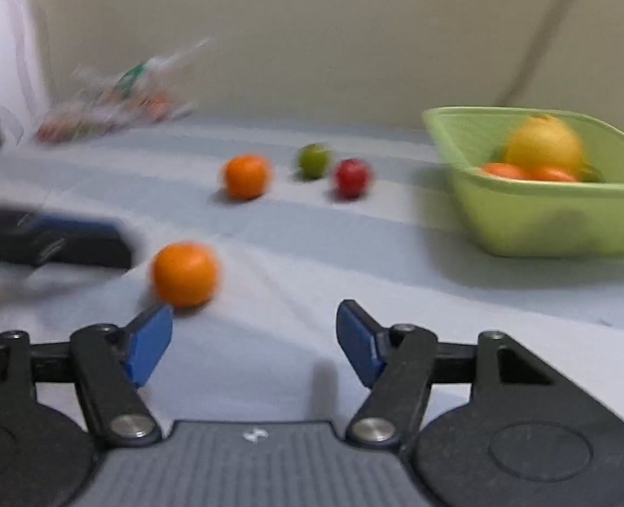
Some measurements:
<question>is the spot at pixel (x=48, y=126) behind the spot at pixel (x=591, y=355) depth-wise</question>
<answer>yes</answer>
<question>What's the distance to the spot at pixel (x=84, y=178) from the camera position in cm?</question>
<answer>38.3</answer>
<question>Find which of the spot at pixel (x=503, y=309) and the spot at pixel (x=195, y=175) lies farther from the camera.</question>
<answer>spot at pixel (x=195, y=175)</answer>
